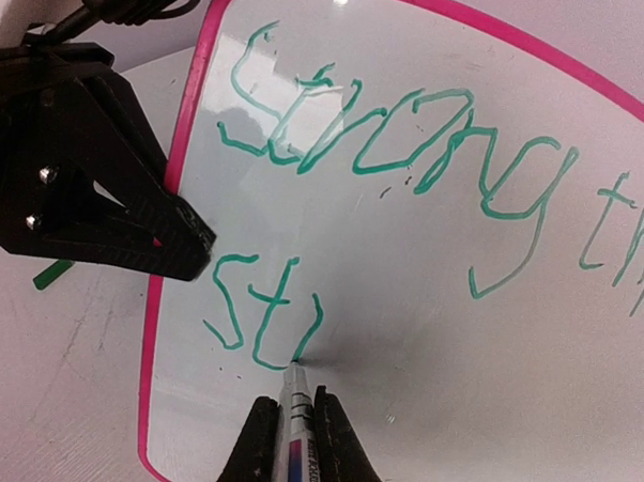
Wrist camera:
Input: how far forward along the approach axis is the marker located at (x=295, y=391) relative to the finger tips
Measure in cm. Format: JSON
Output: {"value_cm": 0.6}
